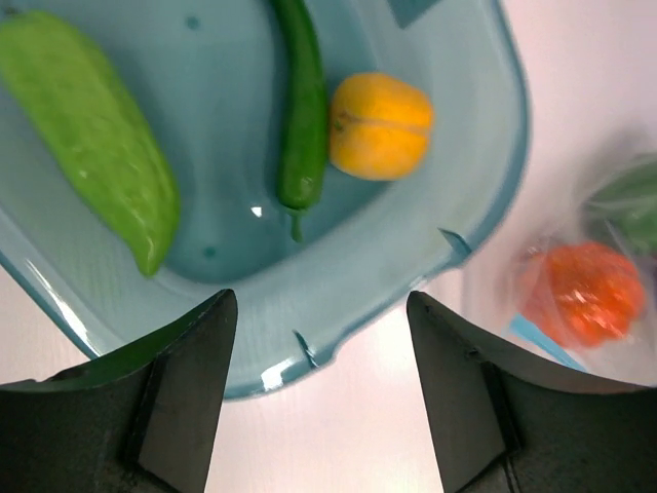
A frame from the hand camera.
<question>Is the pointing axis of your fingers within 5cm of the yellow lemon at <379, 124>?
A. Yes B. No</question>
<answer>A</answer>
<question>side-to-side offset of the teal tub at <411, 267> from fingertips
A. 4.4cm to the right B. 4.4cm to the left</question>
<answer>A</answer>
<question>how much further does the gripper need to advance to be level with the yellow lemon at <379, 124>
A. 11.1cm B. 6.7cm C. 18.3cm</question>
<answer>A</answer>
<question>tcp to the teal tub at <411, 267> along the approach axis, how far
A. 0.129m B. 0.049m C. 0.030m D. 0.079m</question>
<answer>B</answer>
